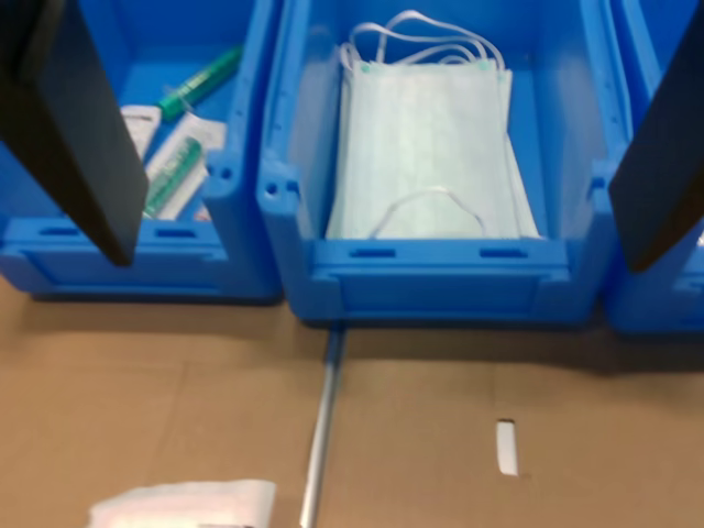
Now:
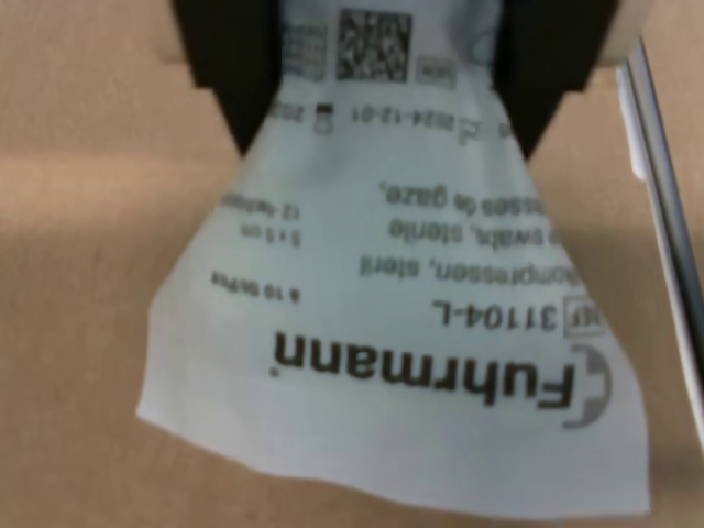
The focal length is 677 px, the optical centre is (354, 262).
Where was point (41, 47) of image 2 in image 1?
[74, 434]
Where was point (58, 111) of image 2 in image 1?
[75, 468]
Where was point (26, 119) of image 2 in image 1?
[61, 471]
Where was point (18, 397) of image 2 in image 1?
out of view
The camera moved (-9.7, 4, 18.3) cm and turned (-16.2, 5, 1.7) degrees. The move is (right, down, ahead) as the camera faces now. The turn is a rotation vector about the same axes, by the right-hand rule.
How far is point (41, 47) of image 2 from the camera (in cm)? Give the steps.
In image 1: (74, 434)
Lens distortion: small
Without the rotation = (74, 434) rotated by (16.2, -5, -1.7) degrees = (15, 251)
Shift in y = 251 - 47 = 204 px
Pixels from centre = 251 - 262 = -11 px
Depth = (focal length × move down - pixels from centre × move ahead) / shift = (677 × 4 - (-11) × 18.3) / 204 = (2708 - (-201.3)) / 204 = 2909.3 / 204 = 14.3 cm
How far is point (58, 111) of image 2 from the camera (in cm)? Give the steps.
In image 1: (75, 468)
Lens distortion: small
Without the rotation = (75, 468) rotated by (16.2, -5, -1.7) degrees = (21, 283)
Shift in y = 283 - 111 = 172 px
Pixels from centre = 283 - 262 = 21 px
Depth = (focal length × move down - pixels from centre × move ahead) / shift = (677 × 4 - 21 × 18.3) / 172 = (2708 - 384.3) / 172 = 2323.7 / 172 = 13.5 cm
